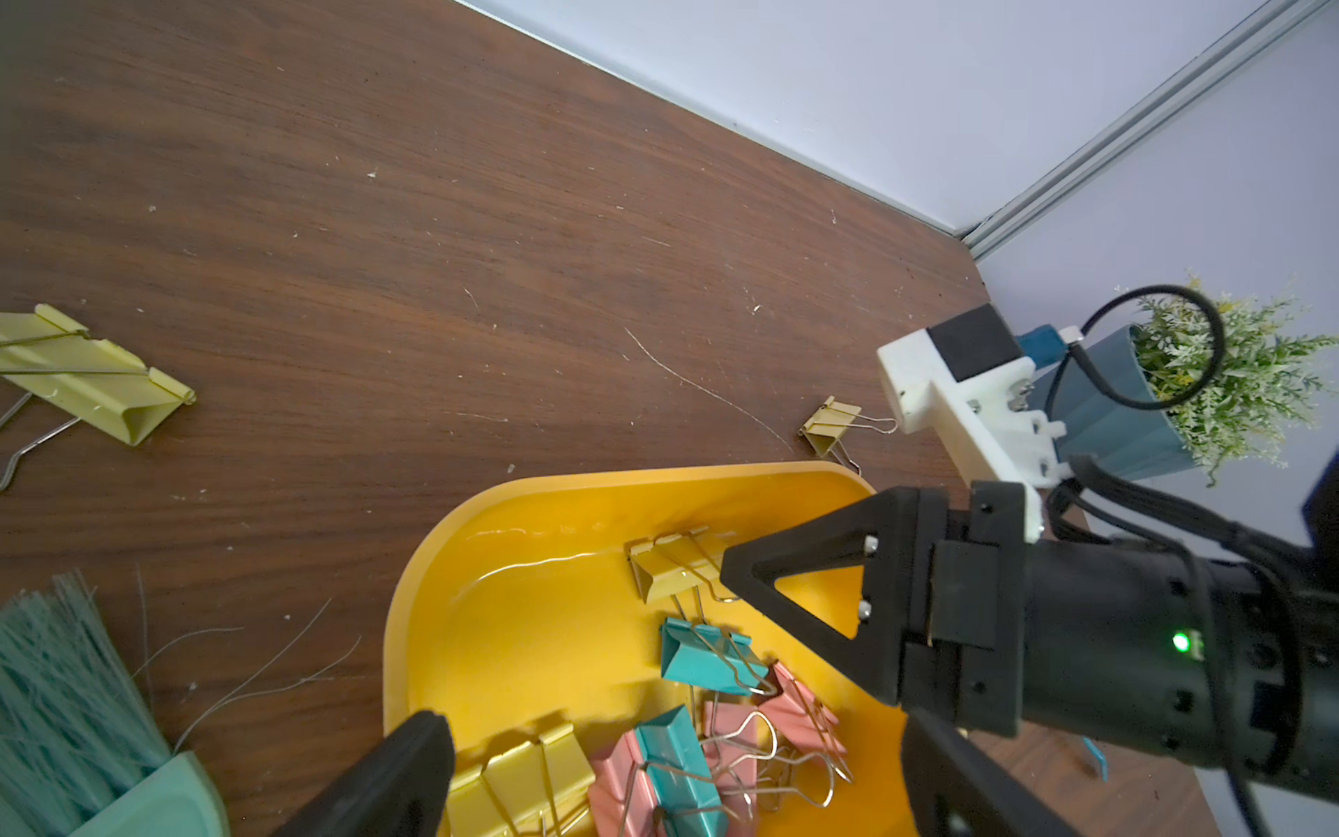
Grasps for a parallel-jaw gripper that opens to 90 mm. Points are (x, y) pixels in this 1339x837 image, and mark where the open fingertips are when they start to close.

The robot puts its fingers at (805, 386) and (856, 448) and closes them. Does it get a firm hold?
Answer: Yes

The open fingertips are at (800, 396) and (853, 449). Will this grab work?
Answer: Yes

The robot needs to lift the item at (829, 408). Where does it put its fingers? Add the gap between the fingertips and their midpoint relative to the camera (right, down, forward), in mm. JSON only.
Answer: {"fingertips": [[808, 398], [845, 450]], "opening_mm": 48, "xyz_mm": [122, -19, 366]}

